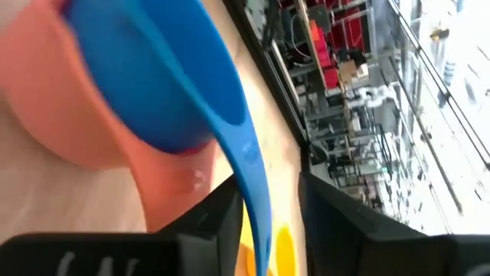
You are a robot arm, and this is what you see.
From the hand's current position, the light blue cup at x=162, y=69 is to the left.
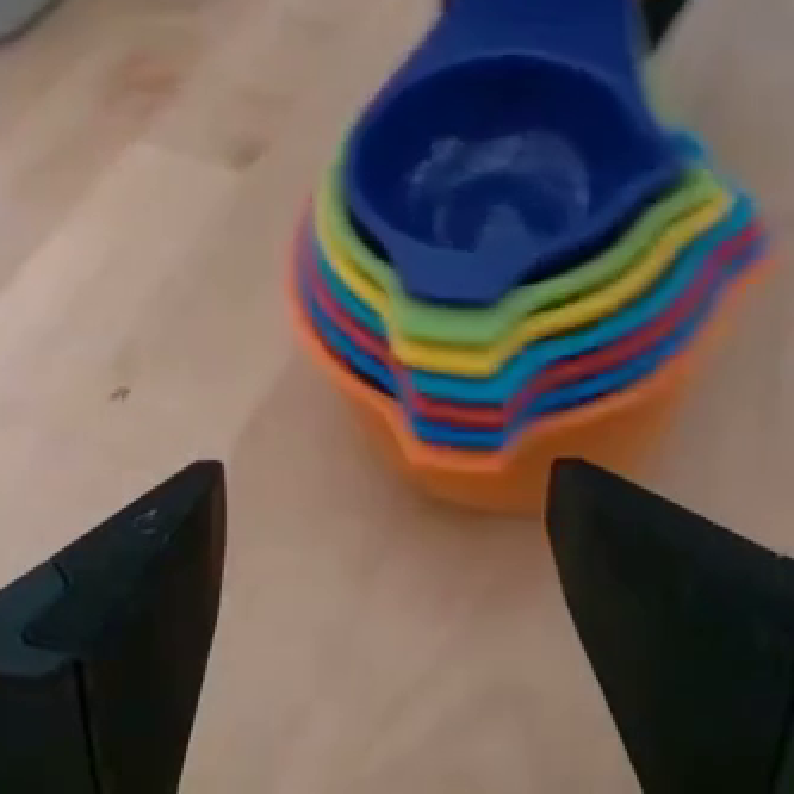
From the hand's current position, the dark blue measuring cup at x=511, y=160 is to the right.
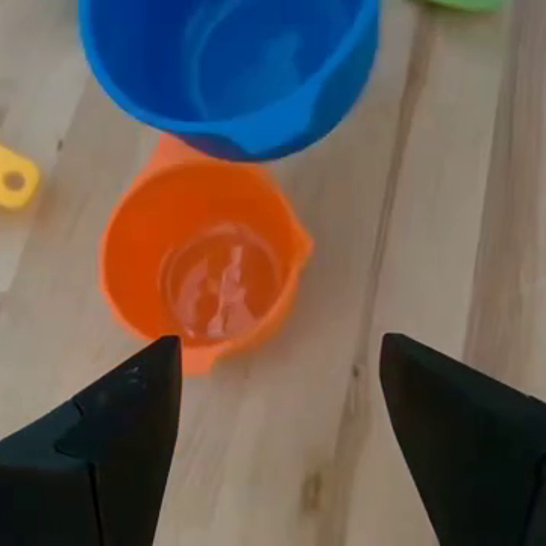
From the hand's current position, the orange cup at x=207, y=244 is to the left.
